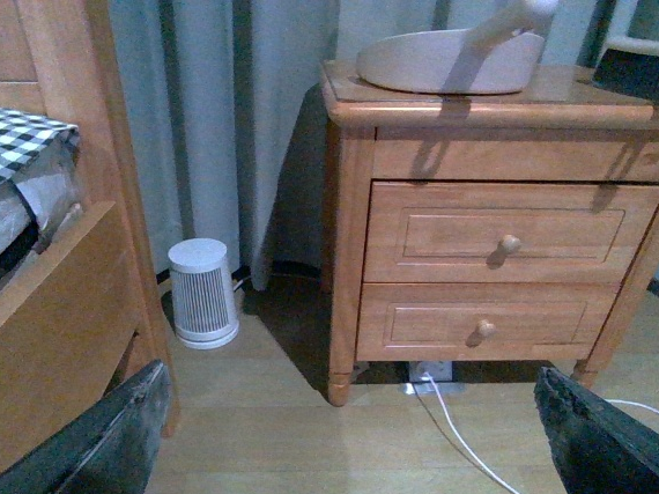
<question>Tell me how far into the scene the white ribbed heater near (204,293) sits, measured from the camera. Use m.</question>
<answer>0.865 meters or so.</answer>
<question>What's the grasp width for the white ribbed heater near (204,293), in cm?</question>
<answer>Maybe 11.9 centimeters.</answer>
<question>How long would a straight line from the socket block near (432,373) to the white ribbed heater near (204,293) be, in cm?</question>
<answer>The distance is about 45.3 centimeters.</answer>
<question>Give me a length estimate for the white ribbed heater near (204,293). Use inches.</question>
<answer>My estimate is 8.7 inches.</answer>
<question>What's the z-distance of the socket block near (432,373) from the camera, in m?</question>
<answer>Its depth is about 0.859 meters.</answer>
